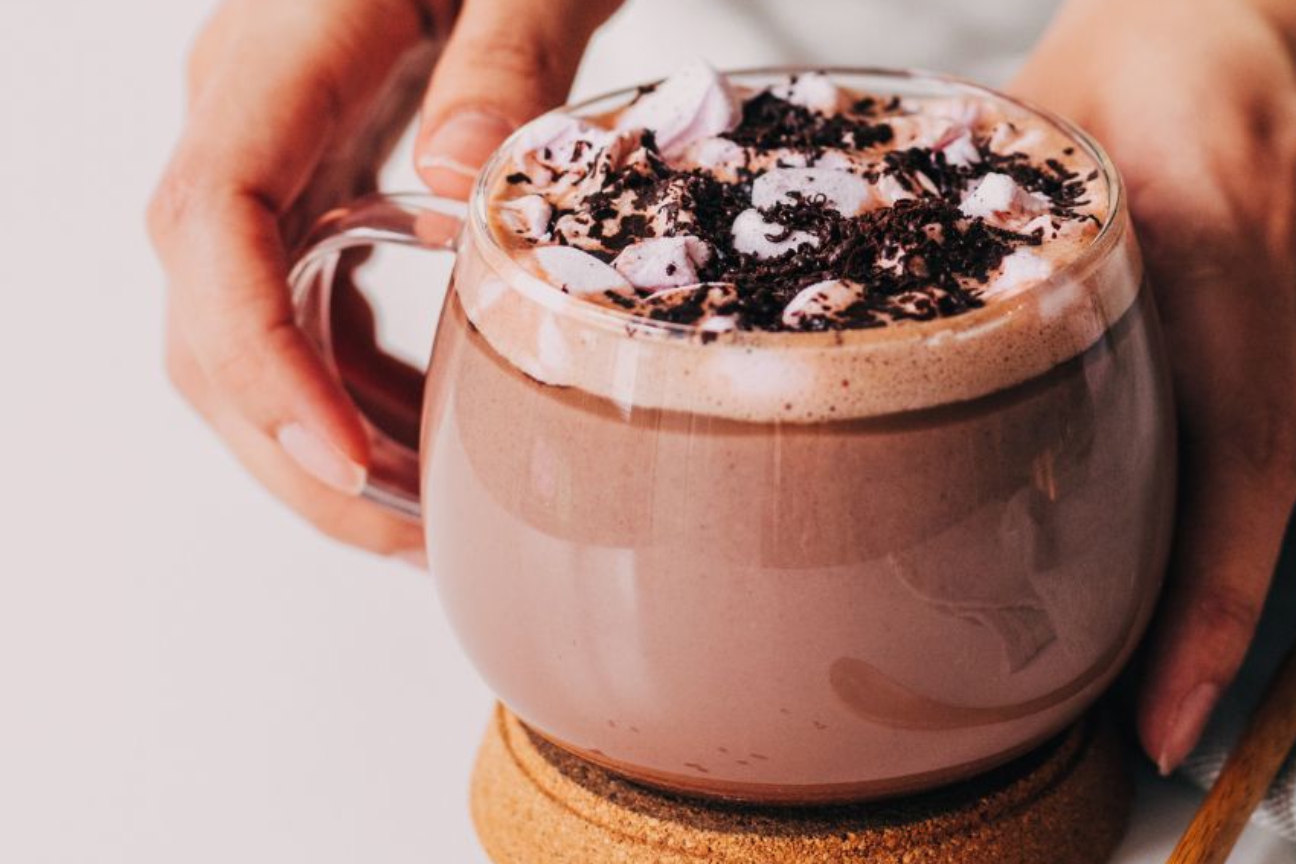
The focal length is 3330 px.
The clear glass mug @ (781, 511) — how wide is it in reality? Answer: Measured across, the clear glass mug @ (781, 511) comes to 104 mm.
If I drew a straight line from the marshmallow @ (813, 186) to the round cork coaster @ (799, 854), how long would it be? Answer: The actual distance between the marshmallow @ (813, 186) and the round cork coaster @ (799, 854) is close to 92 mm.
The length of the marshmallow @ (813, 186) is what? Answer: The longest visible dimension of the marshmallow @ (813, 186) is 17 mm.
